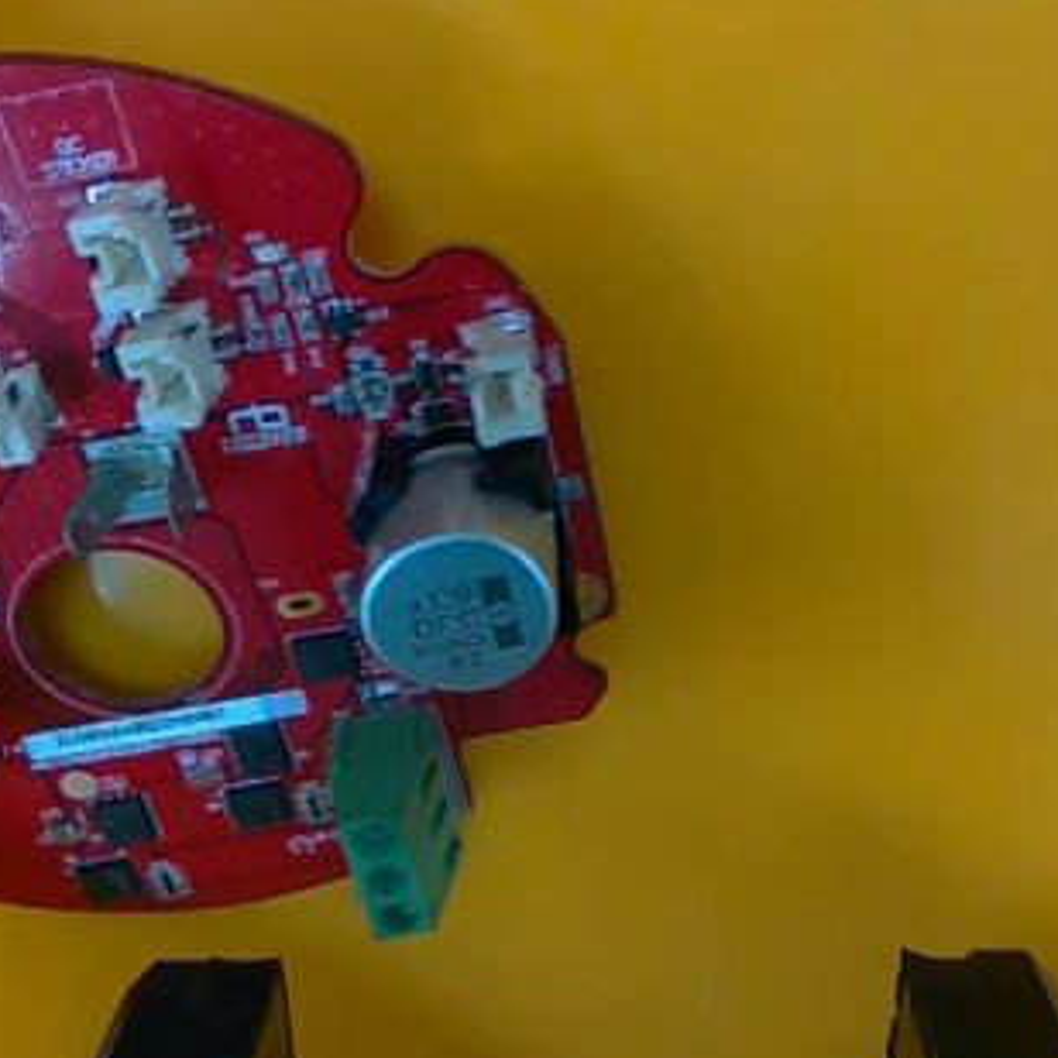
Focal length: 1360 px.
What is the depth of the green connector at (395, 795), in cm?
12.4
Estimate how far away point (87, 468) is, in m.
0.12
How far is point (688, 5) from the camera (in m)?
0.12
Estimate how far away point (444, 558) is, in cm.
10.5
